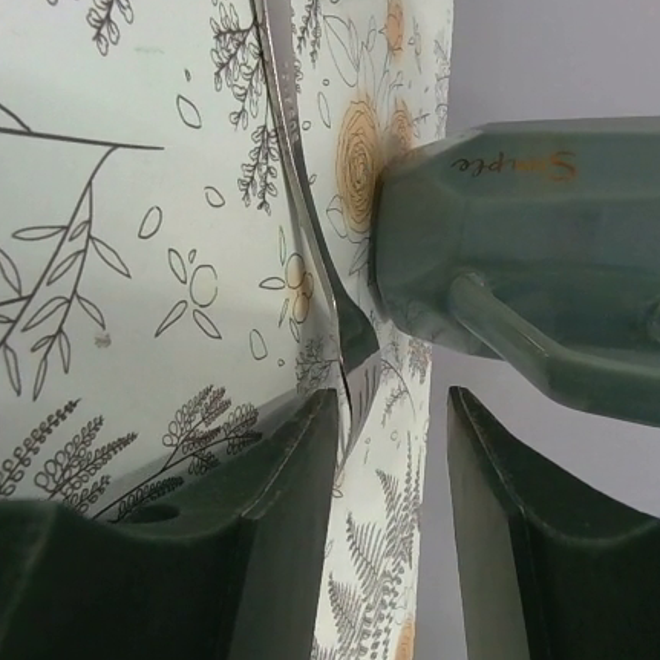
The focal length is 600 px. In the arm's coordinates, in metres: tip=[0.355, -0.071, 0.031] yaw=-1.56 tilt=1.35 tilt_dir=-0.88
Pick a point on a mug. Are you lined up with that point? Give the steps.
Mug: pixel (607, 254)
Going straight down, the gripper lands at: (390, 401)
Gap right in the picture ≈ 0.030 m
Gap up in the picture ≈ 0.035 m
Picture right, in the arm's axes = (cos(yaw), sin(yaw)) = (cos(-1.56), sin(-1.56)) = (0.011, -1.000)
Picture up, in the arm's axes = (-sin(yaw), cos(yaw)) = (1.000, 0.011)
Move = gap right × picture right + gap up × picture up = 0.030 × (0.011, -1.000) + 0.035 × (1.000, 0.011) = (0.035, -0.030) m
Target = tip + move = (0.355, -0.071) + (0.035, -0.030) = (0.390, -0.101) m
Length of the move = √(0.035² + (-0.030)²) = 0.046 m
Lined up (within 0.02 m)? 0.046 ≥ 0.02, so no
